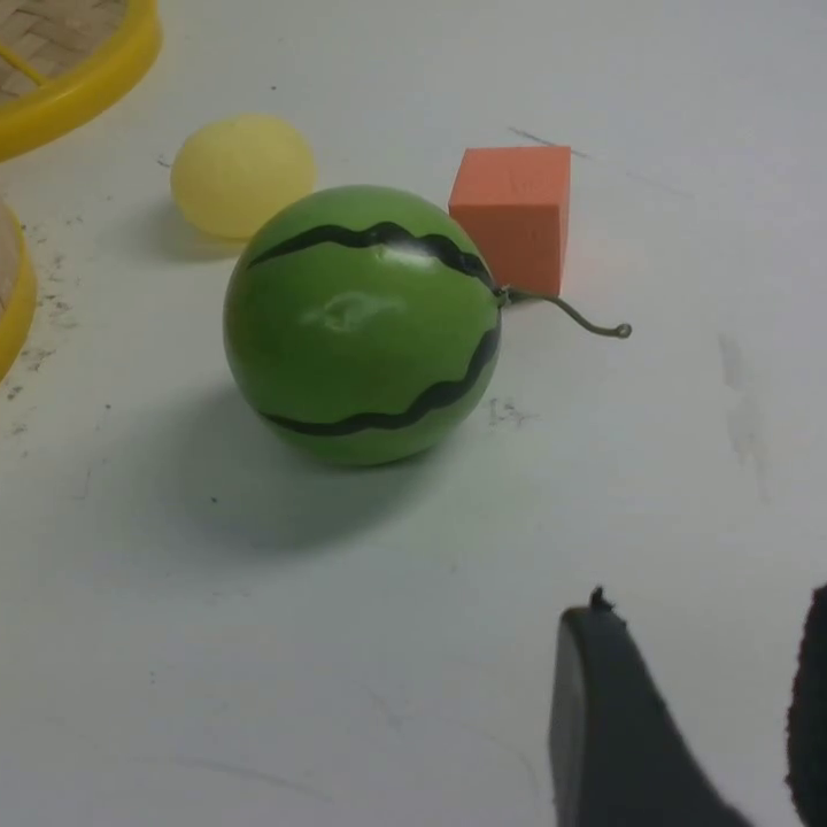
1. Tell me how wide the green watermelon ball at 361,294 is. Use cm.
7.1 centimeters
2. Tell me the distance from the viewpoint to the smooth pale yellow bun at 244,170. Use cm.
37.9 centimeters
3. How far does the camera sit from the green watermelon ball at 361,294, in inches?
10.0 inches
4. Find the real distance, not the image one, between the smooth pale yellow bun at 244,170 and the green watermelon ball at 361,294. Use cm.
14.3 centimeters
